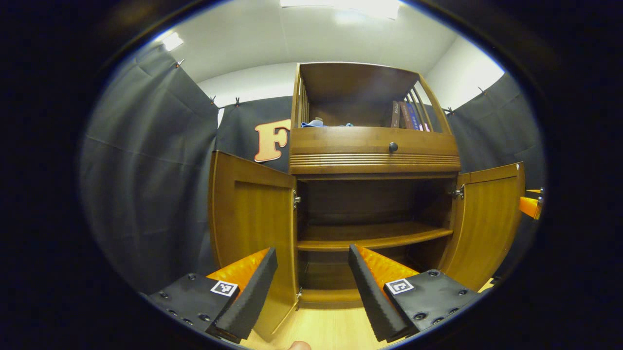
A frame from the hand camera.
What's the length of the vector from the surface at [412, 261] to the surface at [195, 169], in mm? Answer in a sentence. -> Measured point to point, the surface at [412, 261] and the surface at [195, 169] are 1415 mm apart.
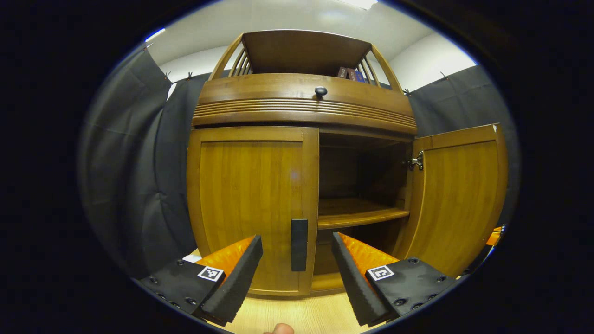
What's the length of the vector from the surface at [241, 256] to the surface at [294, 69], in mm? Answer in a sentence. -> Measured point to point, the surface at [241, 256] and the surface at [294, 69] are 925 mm apart.
